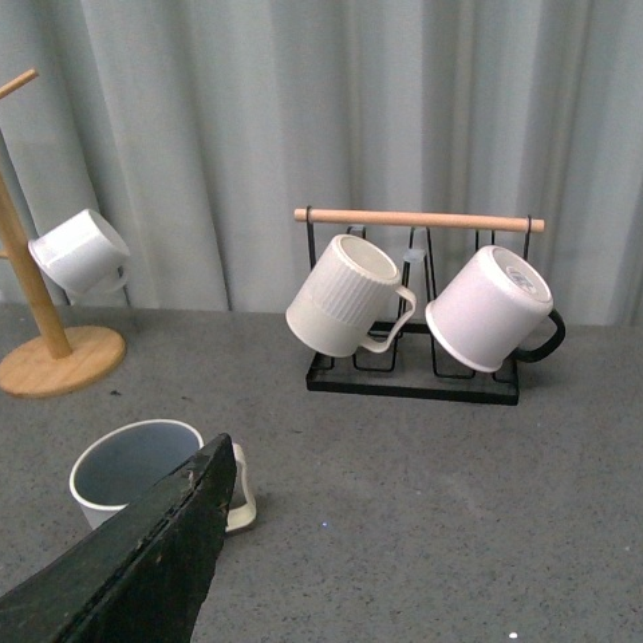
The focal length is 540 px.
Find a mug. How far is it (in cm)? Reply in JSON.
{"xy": [352, 281], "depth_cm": 48.3}
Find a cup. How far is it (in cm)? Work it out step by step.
Pixel: (82, 253)
Edge pixels: (63, 223), (103, 291)
Apparent size = √((103 − 63)² + (291 − 223)²) = 79 px
Actual size ≈ 7.9 cm
Depth = focal length × actual size ÷ apparent size = 540 × 7.9 ÷ 79 = 54.0 cm
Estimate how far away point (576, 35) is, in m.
0.560
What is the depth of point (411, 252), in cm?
50.9
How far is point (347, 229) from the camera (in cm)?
57.8
